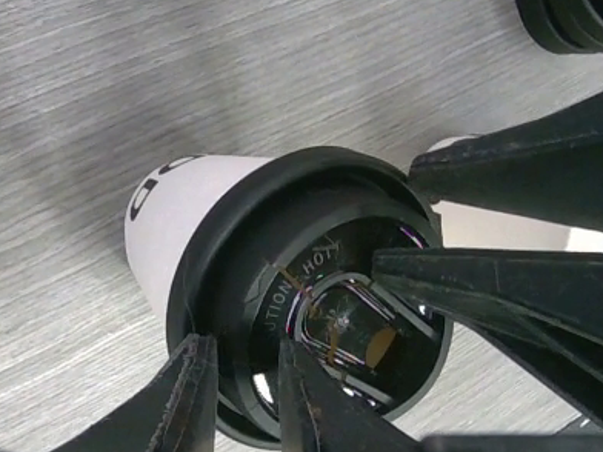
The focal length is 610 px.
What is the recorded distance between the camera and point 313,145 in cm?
28.6

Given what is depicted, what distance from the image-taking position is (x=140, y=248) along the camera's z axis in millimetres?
203

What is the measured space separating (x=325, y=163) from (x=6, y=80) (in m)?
0.134

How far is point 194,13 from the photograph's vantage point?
0.808 feet

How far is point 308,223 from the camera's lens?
0.479 feet

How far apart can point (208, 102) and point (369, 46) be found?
8.4cm

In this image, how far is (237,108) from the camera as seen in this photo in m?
0.264

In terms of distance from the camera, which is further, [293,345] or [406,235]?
[406,235]

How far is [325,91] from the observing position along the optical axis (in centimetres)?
28.3

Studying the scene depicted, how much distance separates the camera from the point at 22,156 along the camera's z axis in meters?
0.224

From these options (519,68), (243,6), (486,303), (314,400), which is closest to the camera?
(314,400)

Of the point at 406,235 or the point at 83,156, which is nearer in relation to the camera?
the point at 406,235

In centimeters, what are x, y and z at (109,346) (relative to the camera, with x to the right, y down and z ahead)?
(-8.4, 5.3, 25.6)

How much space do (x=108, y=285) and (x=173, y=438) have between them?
0.597 ft

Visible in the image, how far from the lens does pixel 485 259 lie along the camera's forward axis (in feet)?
0.423

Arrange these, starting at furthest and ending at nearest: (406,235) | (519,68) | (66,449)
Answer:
(519,68) → (406,235) → (66,449)

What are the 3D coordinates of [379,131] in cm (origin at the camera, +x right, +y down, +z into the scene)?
(3.7, -4.6, 30.2)

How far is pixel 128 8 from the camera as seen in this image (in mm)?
233

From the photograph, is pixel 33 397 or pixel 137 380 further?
pixel 137 380

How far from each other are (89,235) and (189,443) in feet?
0.570

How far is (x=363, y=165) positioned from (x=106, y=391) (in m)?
0.168

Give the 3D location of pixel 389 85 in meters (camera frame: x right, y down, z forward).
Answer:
(0.042, -0.067, 0.300)

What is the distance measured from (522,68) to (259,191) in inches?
9.51
